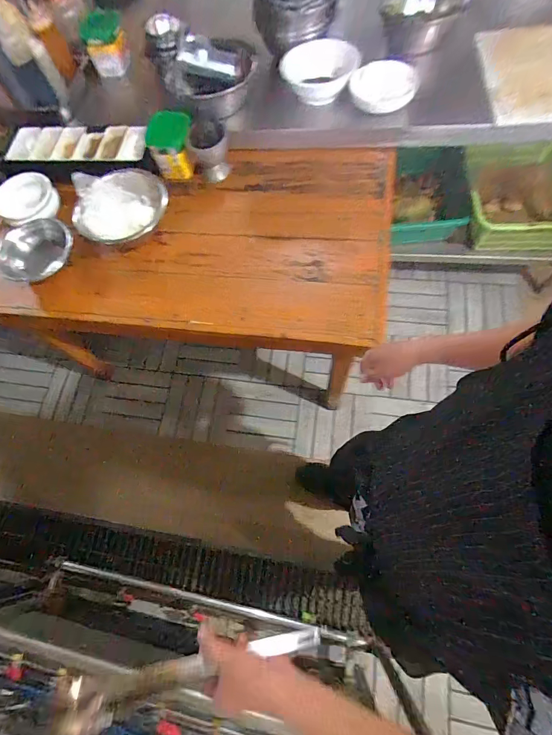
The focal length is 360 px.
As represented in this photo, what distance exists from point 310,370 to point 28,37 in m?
1.45

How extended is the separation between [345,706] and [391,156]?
1.26m

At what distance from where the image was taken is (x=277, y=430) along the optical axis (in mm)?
1573

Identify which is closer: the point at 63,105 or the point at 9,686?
the point at 9,686

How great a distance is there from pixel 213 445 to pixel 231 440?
0.08 metres

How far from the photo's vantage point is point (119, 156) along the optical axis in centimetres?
120.5

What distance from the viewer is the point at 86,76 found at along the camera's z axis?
1.25 m

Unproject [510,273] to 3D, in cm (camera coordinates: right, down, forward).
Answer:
(109.6, -43.9, 176.9)

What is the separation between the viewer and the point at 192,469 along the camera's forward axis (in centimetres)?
151.8

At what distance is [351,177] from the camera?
42.76 inches

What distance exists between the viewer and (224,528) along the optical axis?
1.43 metres

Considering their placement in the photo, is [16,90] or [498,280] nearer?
[16,90]

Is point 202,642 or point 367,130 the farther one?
point 367,130

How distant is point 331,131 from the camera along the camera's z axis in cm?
109.2

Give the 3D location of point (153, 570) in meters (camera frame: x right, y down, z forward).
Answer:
(-0.496, 0.818, 1.370)

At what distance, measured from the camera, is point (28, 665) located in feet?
2.13

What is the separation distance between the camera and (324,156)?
1.11m

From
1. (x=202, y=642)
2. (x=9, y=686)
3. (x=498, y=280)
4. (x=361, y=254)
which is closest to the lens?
(x=202, y=642)

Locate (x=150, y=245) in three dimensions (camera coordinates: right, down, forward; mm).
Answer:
(-363, -345, 1014)

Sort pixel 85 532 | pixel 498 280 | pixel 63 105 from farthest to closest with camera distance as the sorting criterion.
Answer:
pixel 498 280 → pixel 85 532 → pixel 63 105

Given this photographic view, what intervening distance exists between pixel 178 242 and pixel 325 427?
95.4cm

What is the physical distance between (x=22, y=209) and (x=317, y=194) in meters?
0.90

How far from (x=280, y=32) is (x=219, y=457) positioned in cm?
147.9
